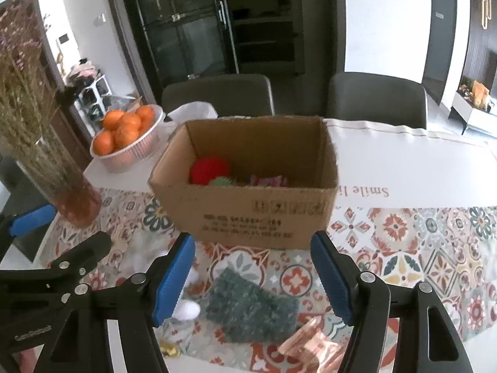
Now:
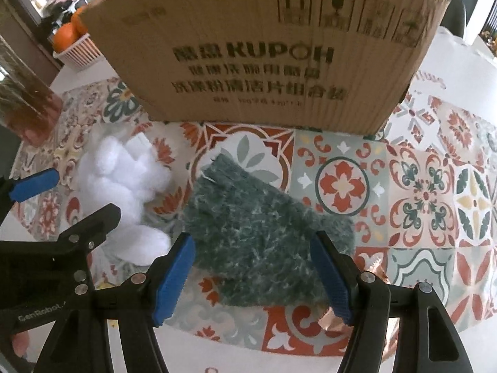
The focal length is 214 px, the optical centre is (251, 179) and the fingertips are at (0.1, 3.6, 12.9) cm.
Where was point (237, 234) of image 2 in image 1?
[236, 305]
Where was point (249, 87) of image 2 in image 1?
[242, 232]
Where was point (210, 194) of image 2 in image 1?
[222, 286]
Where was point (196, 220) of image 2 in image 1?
[215, 298]
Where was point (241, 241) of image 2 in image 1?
[237, 308]
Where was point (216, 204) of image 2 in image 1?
[225, 291]
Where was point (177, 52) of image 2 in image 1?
[205, 216]
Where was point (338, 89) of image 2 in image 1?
[287, 233]
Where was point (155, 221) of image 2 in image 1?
[188, 299]
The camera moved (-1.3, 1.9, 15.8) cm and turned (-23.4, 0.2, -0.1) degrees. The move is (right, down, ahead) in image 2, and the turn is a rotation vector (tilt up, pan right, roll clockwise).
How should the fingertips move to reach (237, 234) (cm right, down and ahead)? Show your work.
In image 1: (236, 305)
Lens distortion: too large to triangulate
Depth ≈ 13.9 cm
Right of the camera = (x - centre x) · depth / focal length = (237 - 251) · 13.9 / 214 = -0.9 cm
Down from the camera = (y - centre y) · depth / focal length = (234 - 179) · 13.9 / 214 = 3.6 cm
Offset = (right, down, depth) - fingertips = (-0.9, 3.6, 13.9) - (0.1, 3.6, 12.9) = (-1.0, 0.0, 1.0) cm
Would closing now pinch that exact spot? maybe
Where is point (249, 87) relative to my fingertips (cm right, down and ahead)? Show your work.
In image 1: (242, 232)
Lens distortion: too large to triangulate
Depth ≈ 14.9 cm
Right of the camera ≈ -0.2 cm
Down from the camera ≈ -6.8 cm
Offset = (right, down, depth) - fingertips = (-0.2, -6.8, 14.9) - (0.1, 3.6, 12.9) = (-0.3, -10.4, 2.0) cm
Would closing now pinch that exact spot? no
